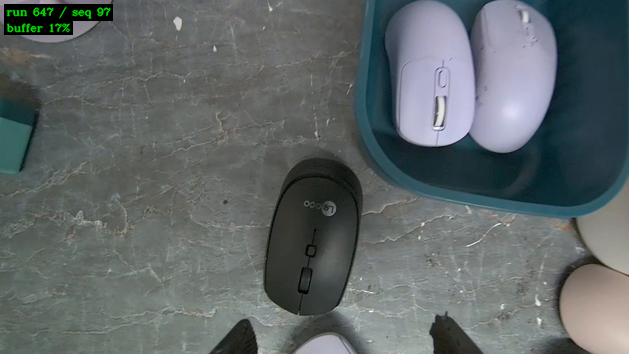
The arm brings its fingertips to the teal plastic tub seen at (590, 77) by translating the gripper 166 millimeters to the right, 64 millimeters up and 133 millimeters forward.
